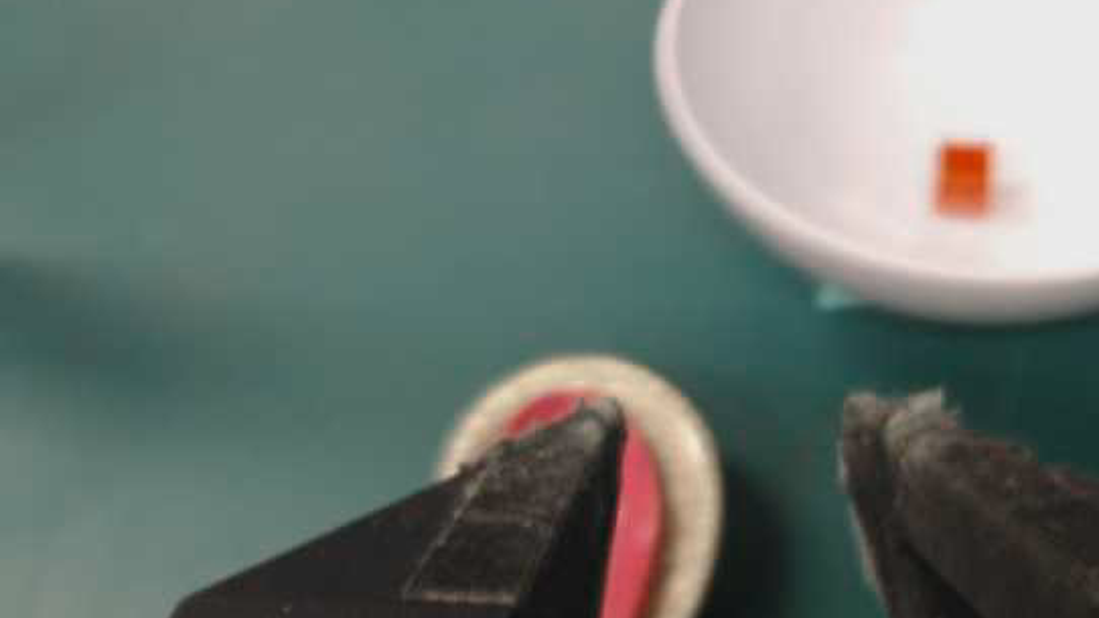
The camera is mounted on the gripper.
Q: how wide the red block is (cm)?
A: 1.3 centimetres
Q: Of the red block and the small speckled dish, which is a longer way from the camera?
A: The red block
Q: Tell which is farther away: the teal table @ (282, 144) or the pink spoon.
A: The teal table
